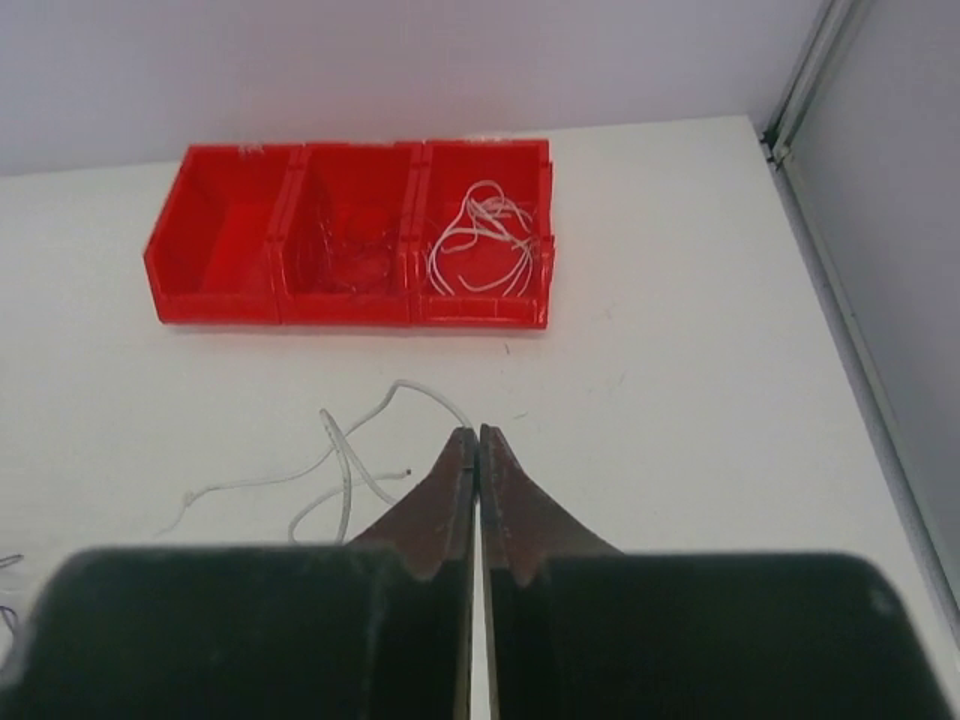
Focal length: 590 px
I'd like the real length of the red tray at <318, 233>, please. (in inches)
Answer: 14.2 in
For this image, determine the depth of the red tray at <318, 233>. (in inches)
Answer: 22.7 in
